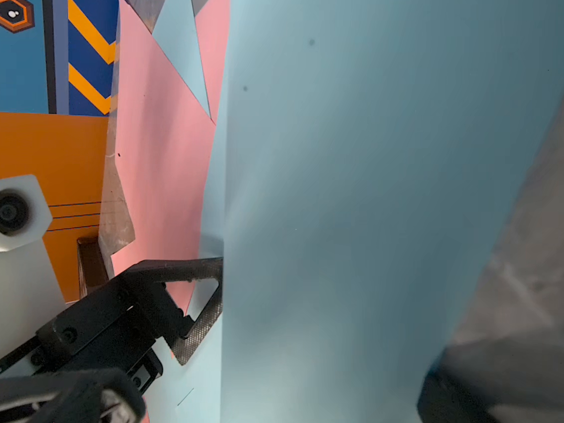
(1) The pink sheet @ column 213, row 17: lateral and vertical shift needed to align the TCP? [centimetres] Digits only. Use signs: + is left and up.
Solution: [3.0, 9.0]
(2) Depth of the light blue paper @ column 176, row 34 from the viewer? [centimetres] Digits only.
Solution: 24.8
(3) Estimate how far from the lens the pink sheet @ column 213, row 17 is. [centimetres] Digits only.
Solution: 19.8
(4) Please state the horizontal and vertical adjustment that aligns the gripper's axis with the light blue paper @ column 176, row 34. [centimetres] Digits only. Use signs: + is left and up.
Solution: [6.5, 8.0]
